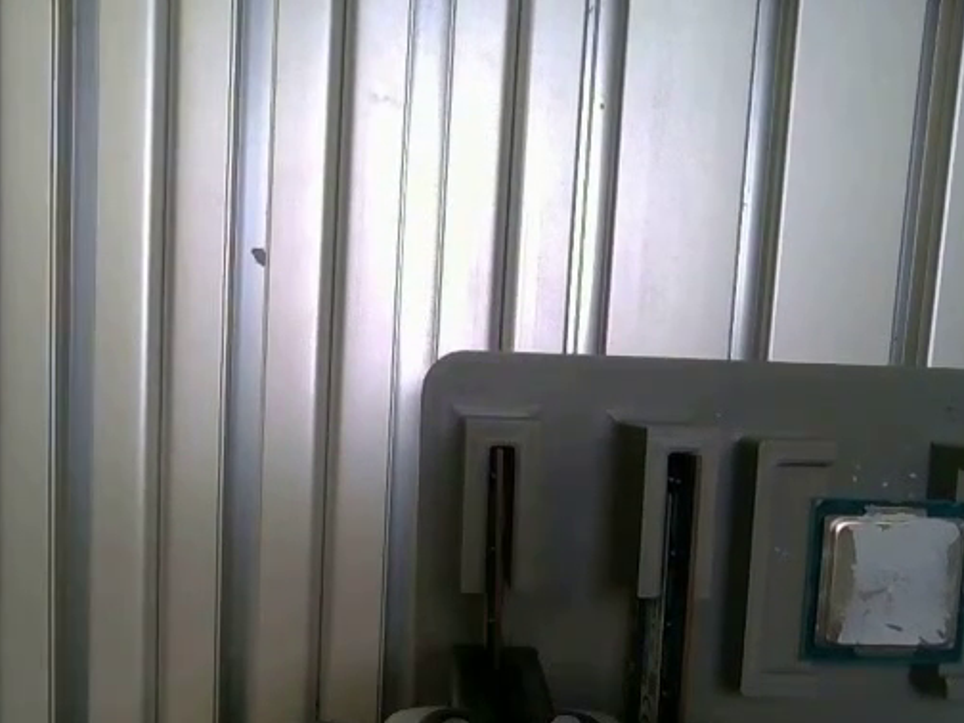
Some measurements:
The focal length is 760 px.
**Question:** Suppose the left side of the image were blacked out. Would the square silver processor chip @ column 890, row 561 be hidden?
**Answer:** No

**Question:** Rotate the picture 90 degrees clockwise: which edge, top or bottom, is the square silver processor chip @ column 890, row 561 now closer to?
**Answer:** Bottom

